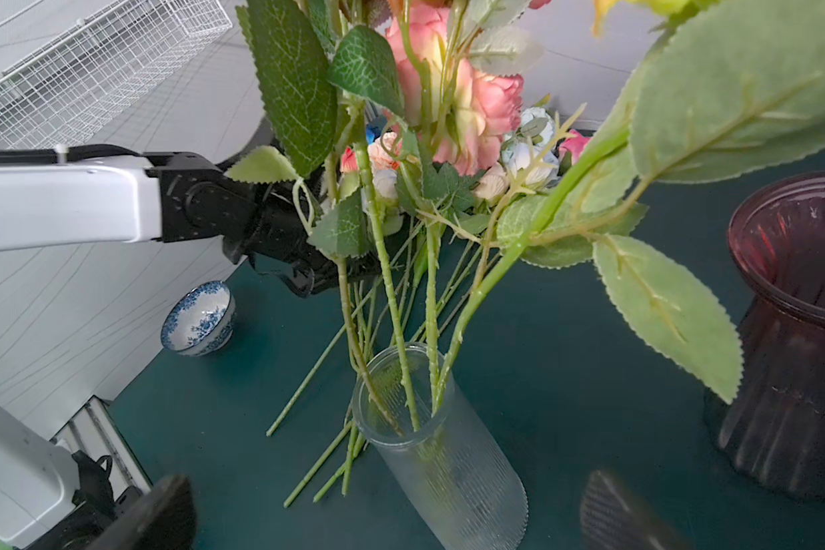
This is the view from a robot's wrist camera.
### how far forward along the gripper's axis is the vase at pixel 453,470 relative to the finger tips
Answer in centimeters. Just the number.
14.0

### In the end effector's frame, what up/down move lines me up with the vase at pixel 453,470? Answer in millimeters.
down 165

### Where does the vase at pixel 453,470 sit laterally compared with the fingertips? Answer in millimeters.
right 47

